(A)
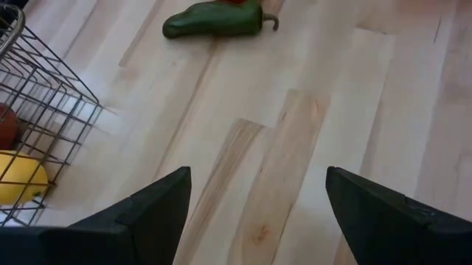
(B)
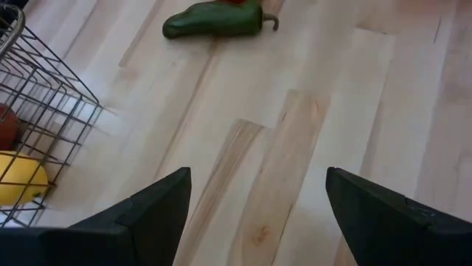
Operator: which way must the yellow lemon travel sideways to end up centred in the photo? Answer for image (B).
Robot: Right.
